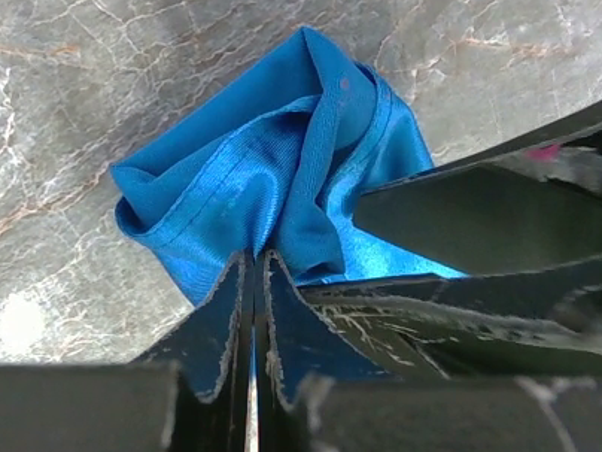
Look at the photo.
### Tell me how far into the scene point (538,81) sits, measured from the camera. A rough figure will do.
21 cm.

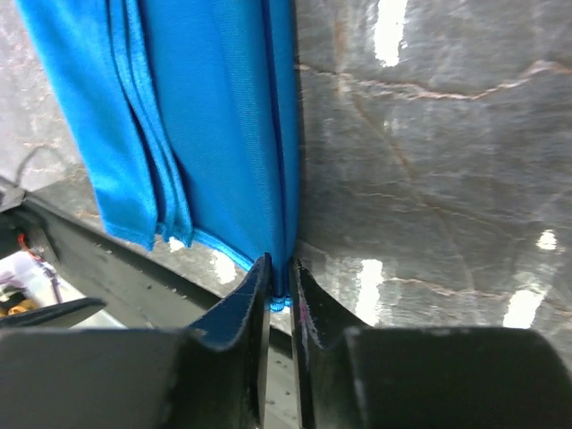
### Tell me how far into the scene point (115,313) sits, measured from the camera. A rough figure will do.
38 cm.

